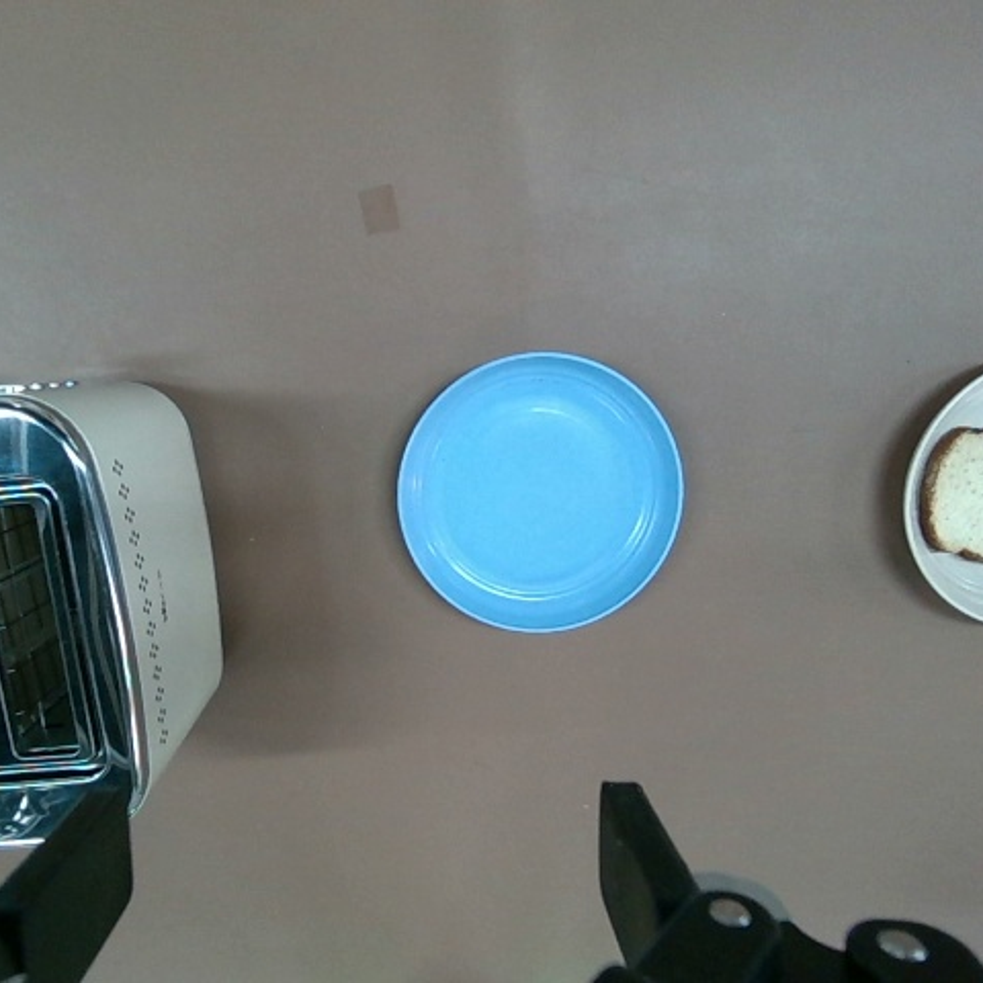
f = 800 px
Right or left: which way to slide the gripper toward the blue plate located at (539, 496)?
Right!
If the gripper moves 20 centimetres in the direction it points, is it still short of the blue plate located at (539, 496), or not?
Yes
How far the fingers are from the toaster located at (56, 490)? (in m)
Around 0.296 metres, I'd say.
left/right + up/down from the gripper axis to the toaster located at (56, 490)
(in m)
Shift 0.172 metres to the left and 0.047 metres up.
